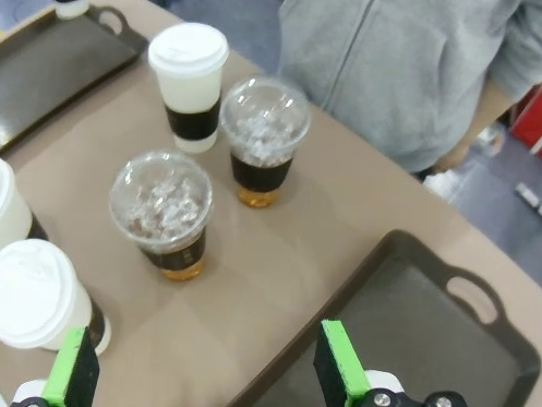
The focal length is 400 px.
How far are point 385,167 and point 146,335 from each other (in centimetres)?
39.3

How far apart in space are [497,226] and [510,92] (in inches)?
51.38

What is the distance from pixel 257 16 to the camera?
217.1 cm

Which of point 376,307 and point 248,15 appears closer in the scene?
point 376,307

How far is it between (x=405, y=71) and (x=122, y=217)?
1.351 ft

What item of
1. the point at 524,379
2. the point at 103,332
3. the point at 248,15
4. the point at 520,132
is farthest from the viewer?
the point at 248,15

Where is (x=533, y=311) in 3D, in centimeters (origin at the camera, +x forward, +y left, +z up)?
(46.6, -38.0, -15.1)

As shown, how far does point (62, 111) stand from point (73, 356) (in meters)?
0.574

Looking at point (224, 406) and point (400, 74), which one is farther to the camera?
point (400, 74)

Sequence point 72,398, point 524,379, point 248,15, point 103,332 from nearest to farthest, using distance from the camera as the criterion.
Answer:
1. point 72,398
2. point 103,332
3. point 524,379
4. point 248,15

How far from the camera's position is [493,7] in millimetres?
390

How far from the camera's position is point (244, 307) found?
44.2cm

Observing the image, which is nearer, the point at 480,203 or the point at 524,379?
the point at 524,379

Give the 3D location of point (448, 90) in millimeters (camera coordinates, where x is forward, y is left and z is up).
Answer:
(495, -247, 156)

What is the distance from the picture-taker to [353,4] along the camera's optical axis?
48.3 centimetres

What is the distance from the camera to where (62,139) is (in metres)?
0.537

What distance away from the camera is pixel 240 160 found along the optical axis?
417 mm

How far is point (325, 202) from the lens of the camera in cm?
52.0

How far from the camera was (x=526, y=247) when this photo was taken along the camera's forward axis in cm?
155.7

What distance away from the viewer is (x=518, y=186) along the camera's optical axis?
168.5 centimetres

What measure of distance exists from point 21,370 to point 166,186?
0.301 m

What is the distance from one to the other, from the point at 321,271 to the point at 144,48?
46.6 centimetres

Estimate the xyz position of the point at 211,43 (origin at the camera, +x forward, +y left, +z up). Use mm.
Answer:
(414, 65, 179)
